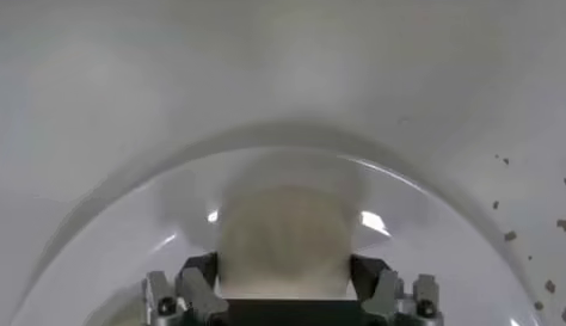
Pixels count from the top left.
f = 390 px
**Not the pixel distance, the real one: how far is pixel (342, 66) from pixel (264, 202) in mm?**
108 mm

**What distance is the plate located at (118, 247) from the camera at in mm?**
219 mm

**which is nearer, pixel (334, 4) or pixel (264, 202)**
pixel (264, 202)

